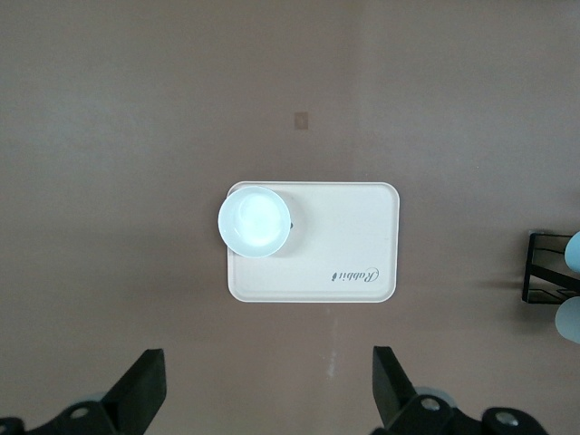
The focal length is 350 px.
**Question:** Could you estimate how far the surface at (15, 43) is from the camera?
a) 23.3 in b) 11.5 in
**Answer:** a) 23.3 in

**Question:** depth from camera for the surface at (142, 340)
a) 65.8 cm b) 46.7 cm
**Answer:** a) 65.8 cm

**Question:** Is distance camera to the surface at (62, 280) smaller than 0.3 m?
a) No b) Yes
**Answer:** a) No

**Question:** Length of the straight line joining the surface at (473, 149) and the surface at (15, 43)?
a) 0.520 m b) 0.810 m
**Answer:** b) 0.810 m

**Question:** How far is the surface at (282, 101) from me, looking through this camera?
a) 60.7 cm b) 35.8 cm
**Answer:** a) 60.7 cm

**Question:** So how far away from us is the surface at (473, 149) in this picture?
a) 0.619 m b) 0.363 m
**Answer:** a) 0.619 m

